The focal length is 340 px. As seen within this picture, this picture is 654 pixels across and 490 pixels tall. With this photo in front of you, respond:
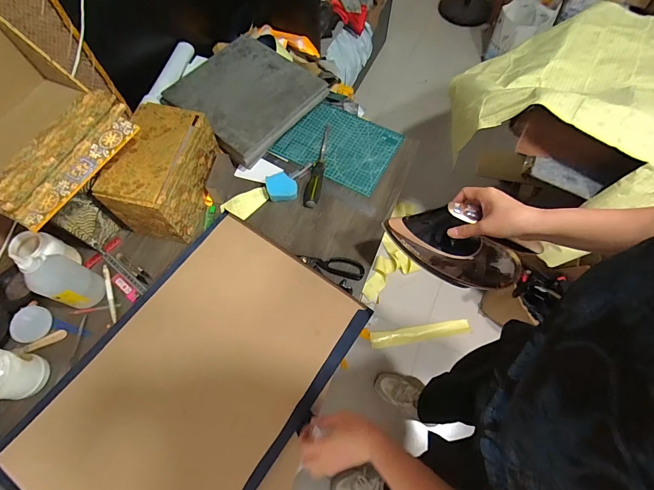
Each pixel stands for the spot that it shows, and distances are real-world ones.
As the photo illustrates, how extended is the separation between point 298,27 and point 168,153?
2.731 ft

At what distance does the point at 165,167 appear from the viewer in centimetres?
65.9

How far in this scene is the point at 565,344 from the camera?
287mm

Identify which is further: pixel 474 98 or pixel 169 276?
pixel 474 98

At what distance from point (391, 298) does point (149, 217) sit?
3.373ft

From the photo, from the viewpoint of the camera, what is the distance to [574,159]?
34.38 inches

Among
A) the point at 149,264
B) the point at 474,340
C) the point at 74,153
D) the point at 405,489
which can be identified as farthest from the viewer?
the point at 474,340

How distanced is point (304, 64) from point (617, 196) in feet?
3.399

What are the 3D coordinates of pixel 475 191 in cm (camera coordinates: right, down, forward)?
(23.3, -8.4, 53.7)

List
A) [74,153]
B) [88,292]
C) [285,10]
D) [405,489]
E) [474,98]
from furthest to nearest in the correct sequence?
[285,10] → [474,98] → [88,292] → [74,153] → [405,489]

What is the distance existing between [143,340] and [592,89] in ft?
4.269

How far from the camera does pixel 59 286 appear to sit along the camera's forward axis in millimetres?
627

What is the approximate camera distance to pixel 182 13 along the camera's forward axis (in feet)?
3.659

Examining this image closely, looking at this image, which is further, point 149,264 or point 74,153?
point 149,264

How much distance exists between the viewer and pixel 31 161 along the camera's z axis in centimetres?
54.7

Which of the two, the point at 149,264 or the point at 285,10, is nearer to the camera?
the point at 149,264

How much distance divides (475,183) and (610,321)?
158.6 centimetres

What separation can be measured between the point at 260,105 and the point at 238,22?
22.86 inches

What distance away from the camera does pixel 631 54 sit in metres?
1.015

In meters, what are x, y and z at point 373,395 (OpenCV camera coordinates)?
(0.181, 0.592, 1.342)

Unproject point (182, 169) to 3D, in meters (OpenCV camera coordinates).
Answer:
(-0.288, -0.150, 0.679)

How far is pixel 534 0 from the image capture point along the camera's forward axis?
1933mm

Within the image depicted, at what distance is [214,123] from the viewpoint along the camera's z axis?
80.3cm
